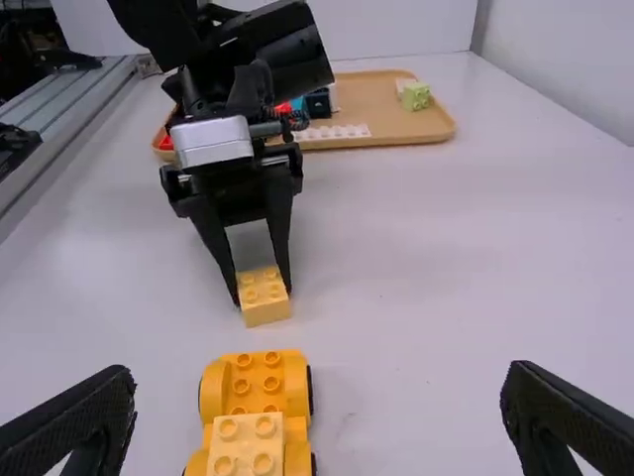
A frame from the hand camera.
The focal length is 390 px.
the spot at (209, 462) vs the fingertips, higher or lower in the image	Lower.
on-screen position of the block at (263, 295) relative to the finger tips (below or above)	Above.
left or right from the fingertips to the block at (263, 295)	Left.
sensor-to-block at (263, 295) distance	262 mm.
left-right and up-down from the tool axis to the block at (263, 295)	Left 38 mm, then down 73 mm.
